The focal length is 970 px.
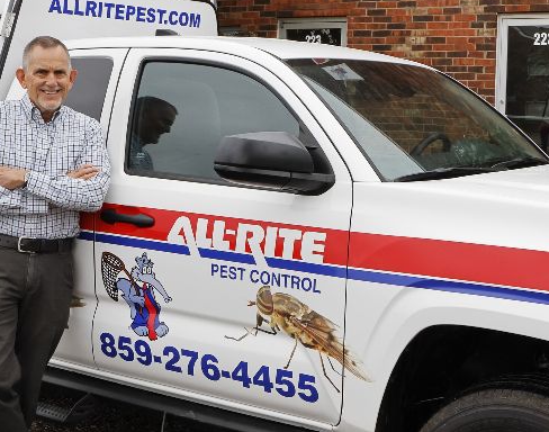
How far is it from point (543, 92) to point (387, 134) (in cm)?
569

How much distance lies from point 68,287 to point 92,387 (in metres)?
0.46

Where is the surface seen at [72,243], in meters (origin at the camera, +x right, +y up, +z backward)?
(-0.83, -0.11, -3.99)

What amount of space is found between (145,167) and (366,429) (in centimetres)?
139

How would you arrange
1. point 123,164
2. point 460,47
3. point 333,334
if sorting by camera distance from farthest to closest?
point 460,47, point 123,164, point 333,334

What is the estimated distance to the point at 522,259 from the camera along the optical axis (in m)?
2.97

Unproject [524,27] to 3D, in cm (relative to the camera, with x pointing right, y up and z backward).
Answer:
(227, 171, -884)

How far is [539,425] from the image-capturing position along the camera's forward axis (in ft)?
9.63

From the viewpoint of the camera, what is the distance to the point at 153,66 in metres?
4.05

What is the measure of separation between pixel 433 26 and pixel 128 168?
5787mm

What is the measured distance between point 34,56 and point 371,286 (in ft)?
5.44

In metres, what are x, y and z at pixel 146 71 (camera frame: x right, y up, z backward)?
(-0.53, 0.60, -4.07)

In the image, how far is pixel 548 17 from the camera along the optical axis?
28.5ft

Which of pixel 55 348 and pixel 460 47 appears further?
pixel 460 47

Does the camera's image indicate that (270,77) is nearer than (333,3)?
Yes

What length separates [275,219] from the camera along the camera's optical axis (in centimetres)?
346

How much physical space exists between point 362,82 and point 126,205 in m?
1.06

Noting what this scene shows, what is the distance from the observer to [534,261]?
9.68 feet

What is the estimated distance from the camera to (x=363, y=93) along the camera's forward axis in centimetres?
381

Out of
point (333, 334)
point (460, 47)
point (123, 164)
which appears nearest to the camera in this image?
point (333, 334)

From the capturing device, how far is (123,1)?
512 centimetres

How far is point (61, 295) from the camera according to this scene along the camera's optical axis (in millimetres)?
3916
